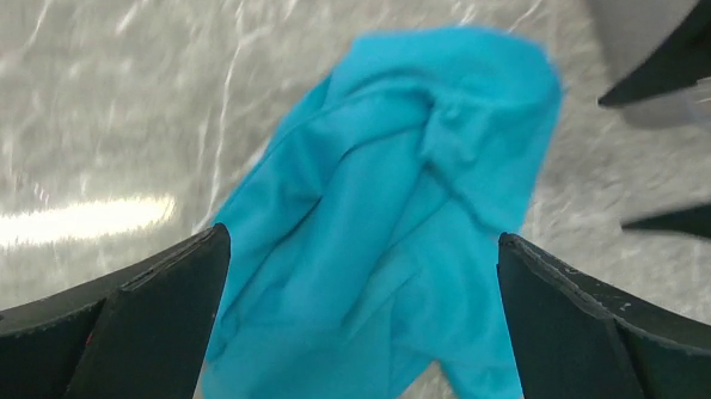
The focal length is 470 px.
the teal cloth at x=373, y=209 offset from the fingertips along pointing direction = 11 cm
